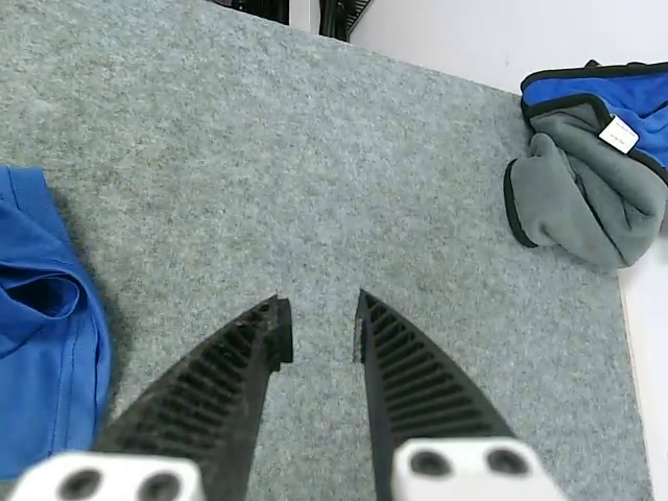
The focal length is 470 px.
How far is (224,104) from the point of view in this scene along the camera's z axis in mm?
440

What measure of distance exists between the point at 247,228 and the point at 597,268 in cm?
48.1

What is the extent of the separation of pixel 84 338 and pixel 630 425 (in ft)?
2.028

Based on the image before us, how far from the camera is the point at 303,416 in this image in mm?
395

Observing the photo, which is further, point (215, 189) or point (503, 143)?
point (503, 143)

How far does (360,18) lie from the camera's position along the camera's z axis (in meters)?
1.361

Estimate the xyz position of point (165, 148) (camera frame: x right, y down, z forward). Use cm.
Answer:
(-13.7, -8.1, 40.1)

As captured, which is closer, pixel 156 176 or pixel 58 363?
pixel 58 363

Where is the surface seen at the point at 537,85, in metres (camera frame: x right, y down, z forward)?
(0.285, -0.217, 0.649)

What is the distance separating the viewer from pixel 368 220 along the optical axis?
483 millimetres

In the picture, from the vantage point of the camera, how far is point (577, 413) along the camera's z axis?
547 mm

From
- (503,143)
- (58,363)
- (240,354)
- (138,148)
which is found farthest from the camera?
(503,143)

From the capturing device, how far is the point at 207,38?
45.1cm

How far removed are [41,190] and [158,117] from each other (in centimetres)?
12.8

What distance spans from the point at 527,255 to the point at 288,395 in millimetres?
349

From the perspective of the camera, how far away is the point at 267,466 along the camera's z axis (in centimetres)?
37.1

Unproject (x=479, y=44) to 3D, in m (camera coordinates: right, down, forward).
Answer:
(0.296, -0.390, 0.929)

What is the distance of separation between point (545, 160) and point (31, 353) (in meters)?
0.564

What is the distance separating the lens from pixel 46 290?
0.302 meters

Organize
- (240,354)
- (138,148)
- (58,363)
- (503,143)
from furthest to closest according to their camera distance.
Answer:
(503,143)
(138,148)
(58,363)
(240,354)

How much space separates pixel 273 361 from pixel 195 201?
11.85 inches

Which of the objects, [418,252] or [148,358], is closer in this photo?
[148,358]

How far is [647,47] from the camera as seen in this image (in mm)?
648
